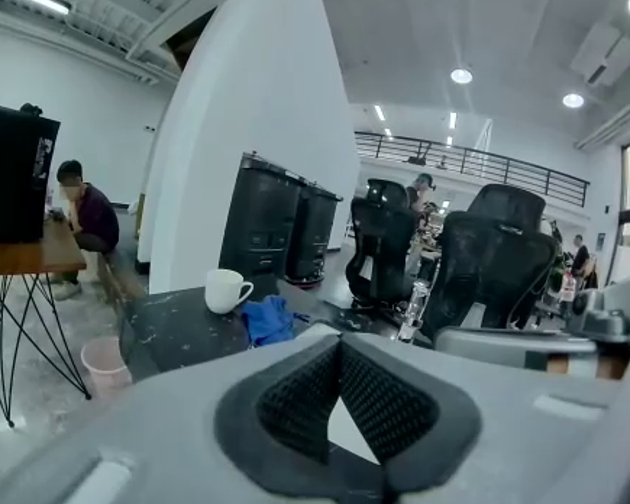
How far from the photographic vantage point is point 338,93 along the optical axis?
2734mm

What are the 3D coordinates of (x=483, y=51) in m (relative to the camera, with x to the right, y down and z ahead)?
(3.385, -4.120, 2.621)

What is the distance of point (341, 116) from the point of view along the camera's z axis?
3.044 metres

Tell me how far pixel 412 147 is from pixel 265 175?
5804 mm

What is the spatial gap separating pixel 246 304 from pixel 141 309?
0.225 metres

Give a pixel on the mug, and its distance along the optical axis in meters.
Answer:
(223, 291), 0.454 meters

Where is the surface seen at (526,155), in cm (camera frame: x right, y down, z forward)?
(573.8, -254.6, 402.0)

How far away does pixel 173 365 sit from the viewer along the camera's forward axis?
0.975 ft

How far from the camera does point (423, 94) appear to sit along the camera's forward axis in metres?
4.551

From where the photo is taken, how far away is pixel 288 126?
201.1 centimetres

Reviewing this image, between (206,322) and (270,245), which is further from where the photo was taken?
(270,245)

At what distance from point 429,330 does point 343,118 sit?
11.097 feet

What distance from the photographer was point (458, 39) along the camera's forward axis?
266.1 centimetres

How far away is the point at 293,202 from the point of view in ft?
5.080

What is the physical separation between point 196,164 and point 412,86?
20.346 feet

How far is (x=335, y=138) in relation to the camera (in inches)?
120.00

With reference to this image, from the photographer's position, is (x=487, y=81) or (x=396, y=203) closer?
(x=396, y=203)

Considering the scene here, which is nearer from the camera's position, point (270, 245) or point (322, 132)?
point (270, 245)
